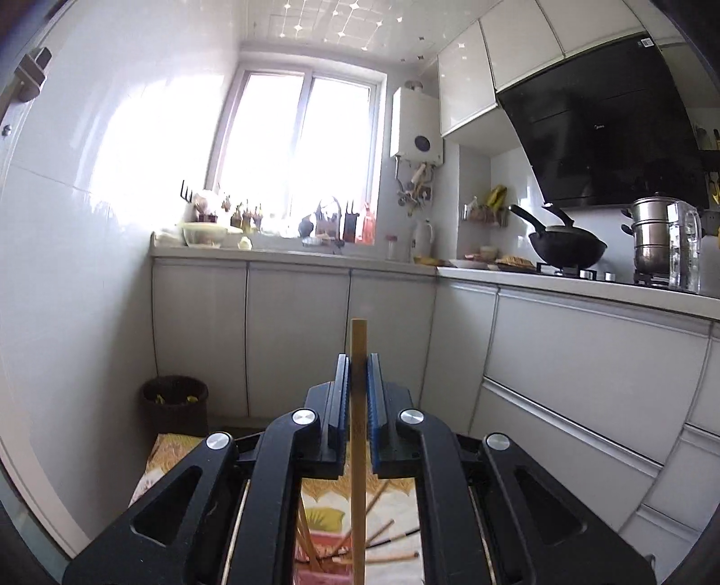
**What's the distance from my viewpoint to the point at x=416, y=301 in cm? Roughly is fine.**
119 cm

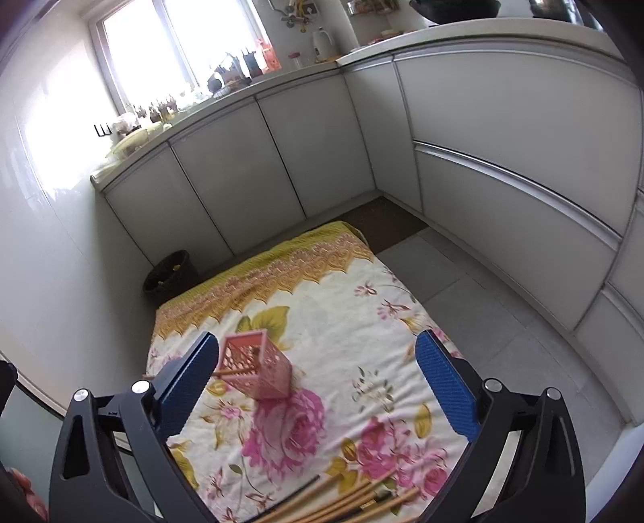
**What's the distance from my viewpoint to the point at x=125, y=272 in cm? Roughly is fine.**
79 cm

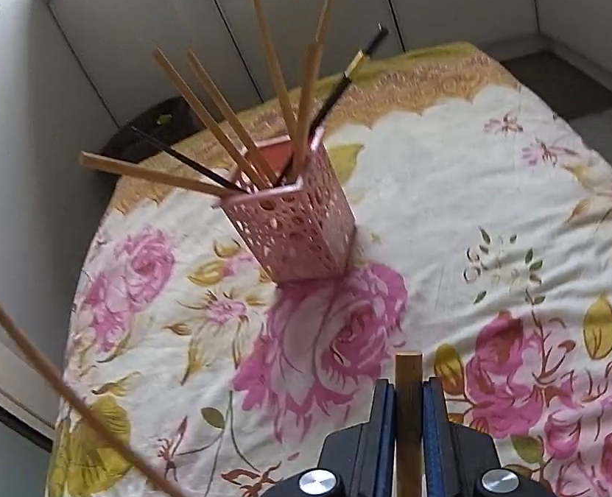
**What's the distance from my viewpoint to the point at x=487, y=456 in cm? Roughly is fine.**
8 cm

